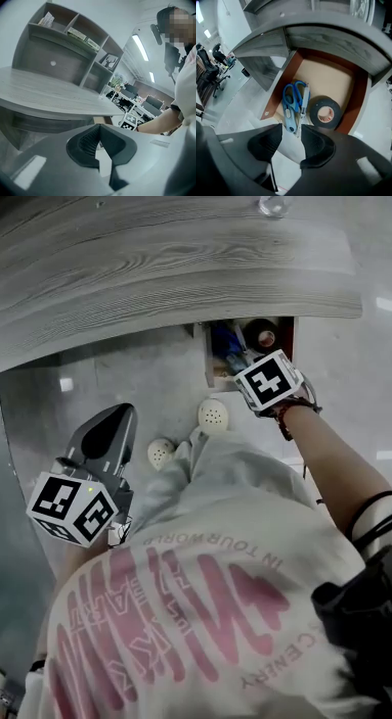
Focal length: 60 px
Of the open drawer at (280, 82) and the spot at (307, 107), the lower depth value goes to the open drawer at (280, 82).
The photo places the spot at (243, 106) at a depth of 67.9 cm.
The 3D distance between the spot at (243, 106) and the open drawer at (280, 82) comes to 90.5 cm.
Along the camera's viewing axis, the spot at (317, 101) is 13.7 cm out.
The depth of the spot at (245, 106) is 69.6 cm.
